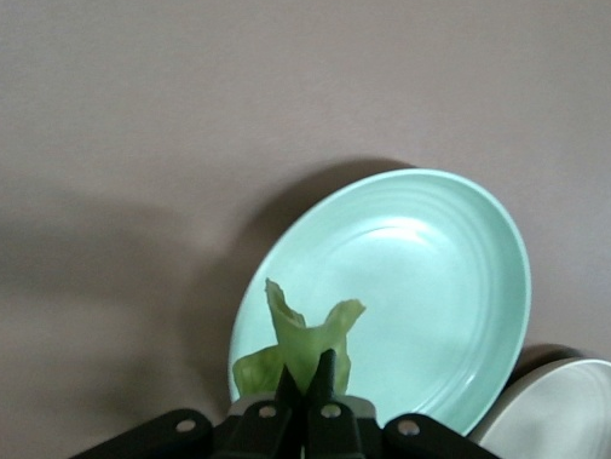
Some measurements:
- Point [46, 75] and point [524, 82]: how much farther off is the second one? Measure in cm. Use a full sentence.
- Relative to point [46, 75], point [524, 82] is further back by 9.9 centimeters.
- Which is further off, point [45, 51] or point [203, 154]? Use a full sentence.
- Measured from the camera, the farther of point [45, 51] and point [203, 154] is point [203, 154].
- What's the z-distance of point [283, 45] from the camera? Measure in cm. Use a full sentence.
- Point [283, 45] has a depth from the camera of 22.8 centimeters.
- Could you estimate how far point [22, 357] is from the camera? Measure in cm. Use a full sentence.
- The camera is separated from point [22, 357] by 22.1 centimeters.
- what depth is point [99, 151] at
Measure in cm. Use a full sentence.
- The picture puts point [99, 151] at a depth of 21.1 centimeters.
